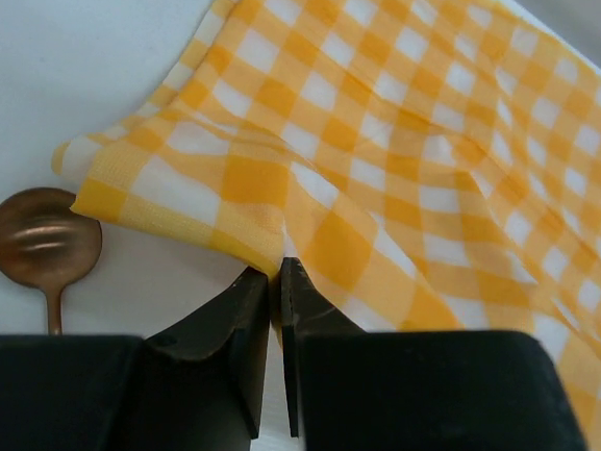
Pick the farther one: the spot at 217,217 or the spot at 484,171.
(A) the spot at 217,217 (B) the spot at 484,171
B

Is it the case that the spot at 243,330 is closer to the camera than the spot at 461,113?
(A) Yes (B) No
A

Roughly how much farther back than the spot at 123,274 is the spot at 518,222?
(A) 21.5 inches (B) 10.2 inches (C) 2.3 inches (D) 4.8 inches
D

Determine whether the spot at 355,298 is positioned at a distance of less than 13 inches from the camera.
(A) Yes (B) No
A

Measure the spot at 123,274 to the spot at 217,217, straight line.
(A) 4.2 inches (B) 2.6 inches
A

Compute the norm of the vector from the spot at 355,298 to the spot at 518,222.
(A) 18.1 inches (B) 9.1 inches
B

